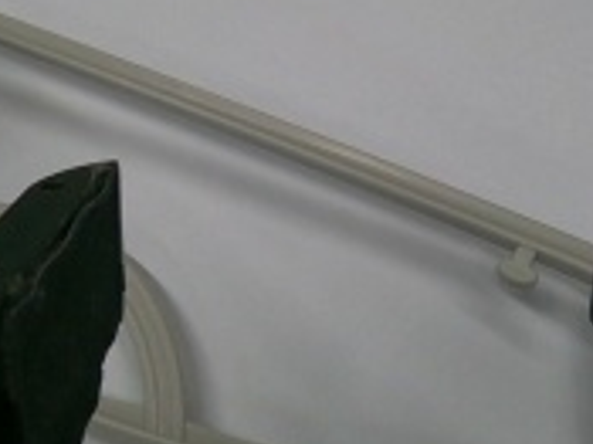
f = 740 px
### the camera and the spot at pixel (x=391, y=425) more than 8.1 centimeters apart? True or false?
True

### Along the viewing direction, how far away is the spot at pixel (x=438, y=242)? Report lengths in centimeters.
Relative to the camera, the spot at pixel (x=438, y=242) sits at a depth of 21.1 centimeters.

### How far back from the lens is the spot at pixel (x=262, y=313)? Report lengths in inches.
The estimated depth of the spot at pixel (x=262, y=313) from the camera is 7.9 inches.

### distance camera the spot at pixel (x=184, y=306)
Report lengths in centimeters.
The depth of the spot at pixel (x=184, y=306) is 20.4 centimeters.

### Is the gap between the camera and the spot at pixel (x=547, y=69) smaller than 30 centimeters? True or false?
True

